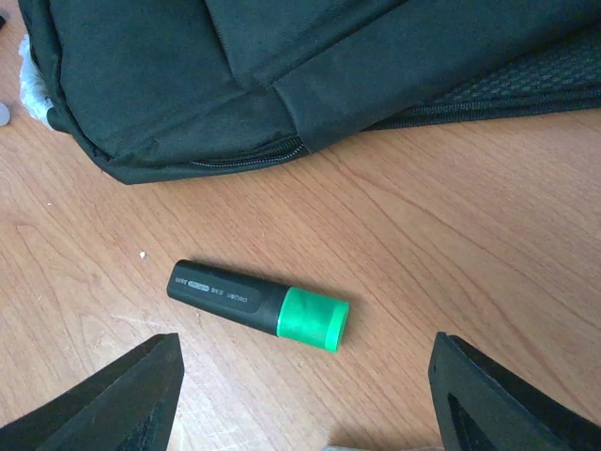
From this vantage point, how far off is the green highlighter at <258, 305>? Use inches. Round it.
8
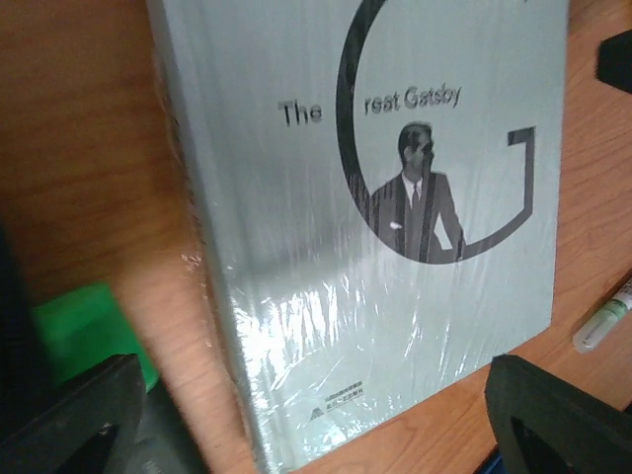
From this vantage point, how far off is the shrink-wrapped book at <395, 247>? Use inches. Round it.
5
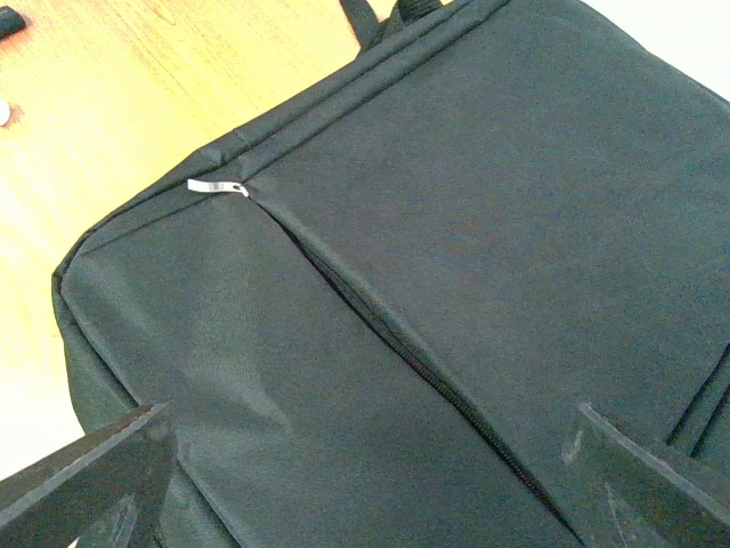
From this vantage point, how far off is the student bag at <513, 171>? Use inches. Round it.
11
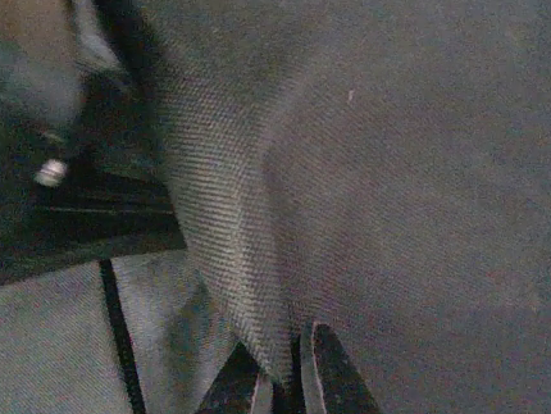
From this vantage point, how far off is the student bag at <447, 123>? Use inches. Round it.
8
